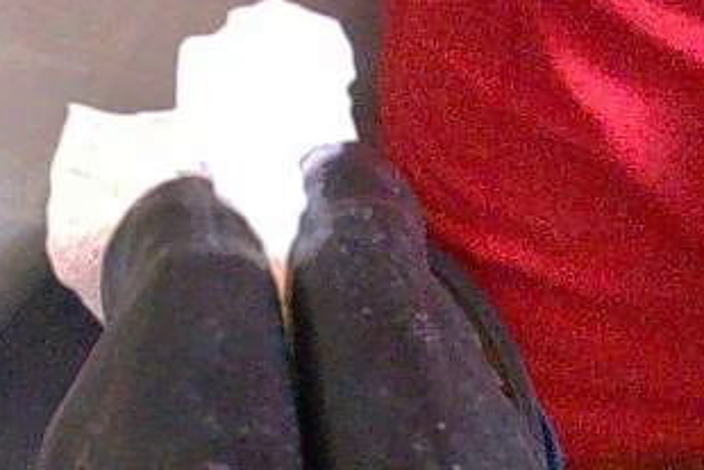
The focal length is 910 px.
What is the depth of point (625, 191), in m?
0.406
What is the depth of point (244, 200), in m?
0.085
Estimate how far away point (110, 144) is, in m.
0.103
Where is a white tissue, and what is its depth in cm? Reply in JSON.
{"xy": [262, 85], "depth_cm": 10.3}
